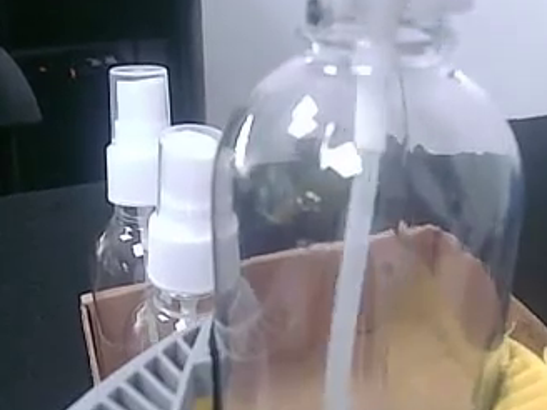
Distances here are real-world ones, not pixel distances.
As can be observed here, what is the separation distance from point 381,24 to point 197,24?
5.262ft

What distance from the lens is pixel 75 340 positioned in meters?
0.371

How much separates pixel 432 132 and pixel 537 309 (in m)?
0.330

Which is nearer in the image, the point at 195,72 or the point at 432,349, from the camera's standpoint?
the point at 432,349

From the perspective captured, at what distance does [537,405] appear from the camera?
102 mm

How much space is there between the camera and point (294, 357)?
9.9 cm

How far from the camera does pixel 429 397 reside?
0.099 metres

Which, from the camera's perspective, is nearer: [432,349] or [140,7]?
[432,349]

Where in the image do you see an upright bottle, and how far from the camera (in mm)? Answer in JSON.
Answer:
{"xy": [364, 244], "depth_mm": 92}

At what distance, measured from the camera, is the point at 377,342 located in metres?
0.095

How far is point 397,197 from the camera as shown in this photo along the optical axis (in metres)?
0.090

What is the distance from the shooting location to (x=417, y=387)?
0.321 ft

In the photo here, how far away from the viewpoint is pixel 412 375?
0.319 ft

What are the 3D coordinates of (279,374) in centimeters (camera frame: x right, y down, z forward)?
(0.1, 2.3, 10.1)

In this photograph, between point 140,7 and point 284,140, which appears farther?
point 140,7

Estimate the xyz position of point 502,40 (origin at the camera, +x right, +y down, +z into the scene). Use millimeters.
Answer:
(316, -226, 1028)

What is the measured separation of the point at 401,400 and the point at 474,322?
14 millimetres
